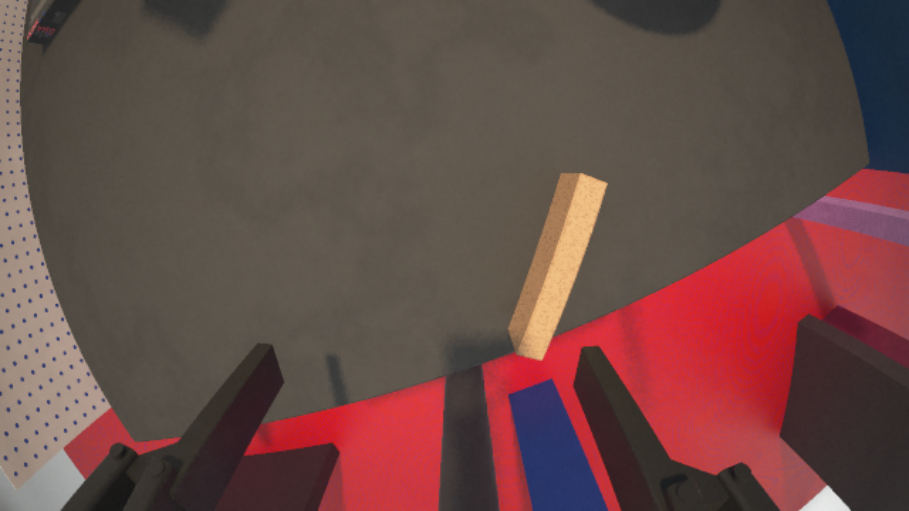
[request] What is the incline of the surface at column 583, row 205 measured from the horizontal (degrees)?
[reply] 1 deg
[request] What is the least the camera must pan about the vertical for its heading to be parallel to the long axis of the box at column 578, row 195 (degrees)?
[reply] 15 deg
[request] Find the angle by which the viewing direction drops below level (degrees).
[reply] 77 deg
